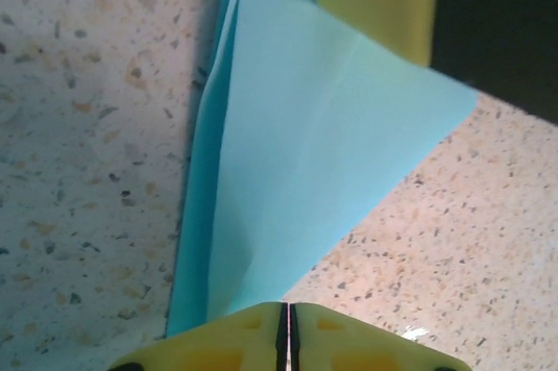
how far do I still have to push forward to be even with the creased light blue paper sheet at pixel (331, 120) About 3.6 cm.
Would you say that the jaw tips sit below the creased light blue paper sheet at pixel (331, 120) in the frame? Yes.
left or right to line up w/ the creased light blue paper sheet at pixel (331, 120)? Easy: right.
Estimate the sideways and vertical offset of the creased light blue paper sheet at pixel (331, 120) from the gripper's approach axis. It's 1.1 cm right and 3.6 cm up.
